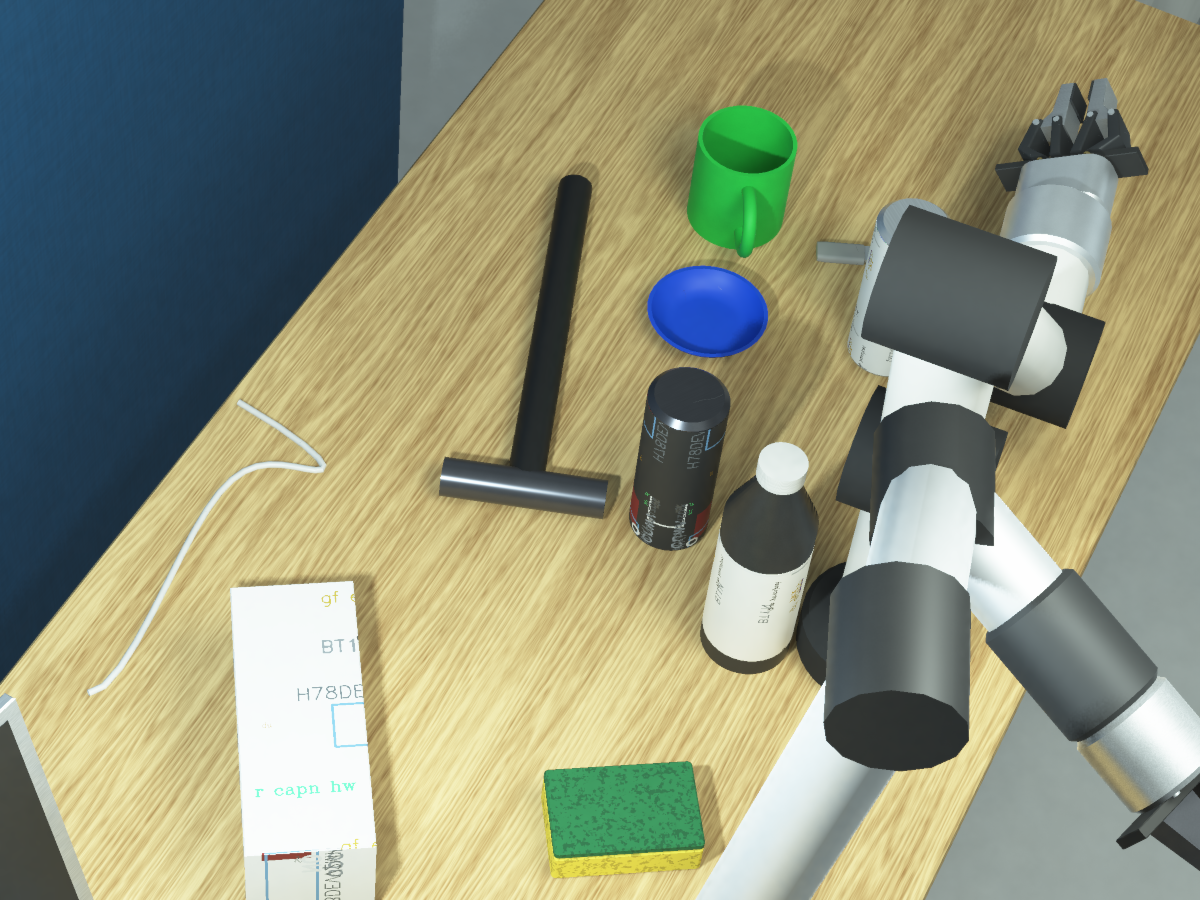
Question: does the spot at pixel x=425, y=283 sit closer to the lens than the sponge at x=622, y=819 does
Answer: no

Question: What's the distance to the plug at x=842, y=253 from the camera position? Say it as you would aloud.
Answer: one hundred ninety-five centimetres

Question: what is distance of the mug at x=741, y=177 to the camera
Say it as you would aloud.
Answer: one hundred eighty-nine centimetres

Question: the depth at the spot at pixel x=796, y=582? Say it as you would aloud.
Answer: one hundred sixty-five centimetres

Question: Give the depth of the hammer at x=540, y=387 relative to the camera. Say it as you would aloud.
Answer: one hundred eighty-two centimetres

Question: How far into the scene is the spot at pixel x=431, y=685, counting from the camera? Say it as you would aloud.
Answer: one hundred sixty-nine centimetres

